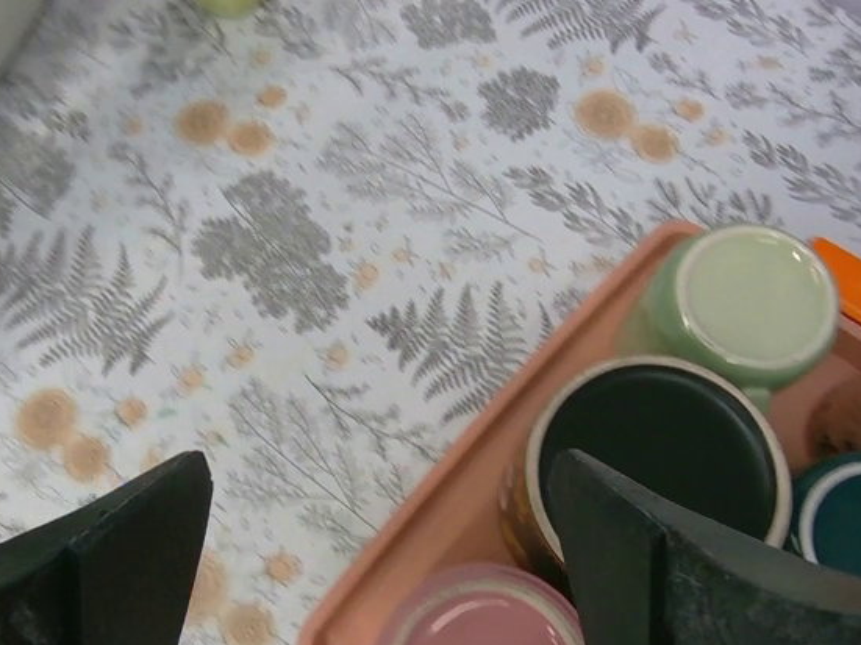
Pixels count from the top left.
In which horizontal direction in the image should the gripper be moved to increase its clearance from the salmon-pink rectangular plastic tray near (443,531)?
left

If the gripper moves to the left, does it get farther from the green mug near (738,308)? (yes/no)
Yes.

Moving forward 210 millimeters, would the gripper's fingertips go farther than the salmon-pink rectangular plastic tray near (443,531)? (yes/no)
Yes.

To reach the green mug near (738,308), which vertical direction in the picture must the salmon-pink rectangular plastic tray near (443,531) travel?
up

